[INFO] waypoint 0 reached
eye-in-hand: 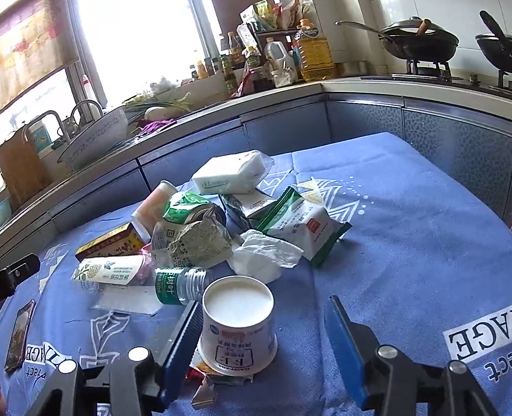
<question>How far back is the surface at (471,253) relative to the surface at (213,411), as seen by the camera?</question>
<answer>44mm.</answer>
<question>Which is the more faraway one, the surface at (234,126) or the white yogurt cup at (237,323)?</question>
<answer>The surface at (234,126).</answer>
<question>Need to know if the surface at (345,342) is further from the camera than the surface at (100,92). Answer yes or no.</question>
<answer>No.</answer>
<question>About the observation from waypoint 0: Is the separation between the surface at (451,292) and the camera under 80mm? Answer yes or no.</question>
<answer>No.</answer>
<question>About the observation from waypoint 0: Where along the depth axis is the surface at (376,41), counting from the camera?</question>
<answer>1027mm.</answer>
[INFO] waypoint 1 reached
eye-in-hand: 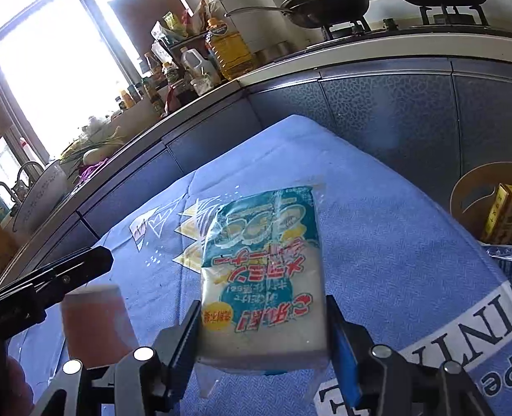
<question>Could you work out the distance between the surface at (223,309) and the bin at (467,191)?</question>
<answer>312mm.</answer>
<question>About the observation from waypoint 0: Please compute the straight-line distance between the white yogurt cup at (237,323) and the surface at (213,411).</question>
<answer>86mm.</answer>
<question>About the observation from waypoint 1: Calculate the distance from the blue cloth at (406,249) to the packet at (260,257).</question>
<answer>119mm.</answer>
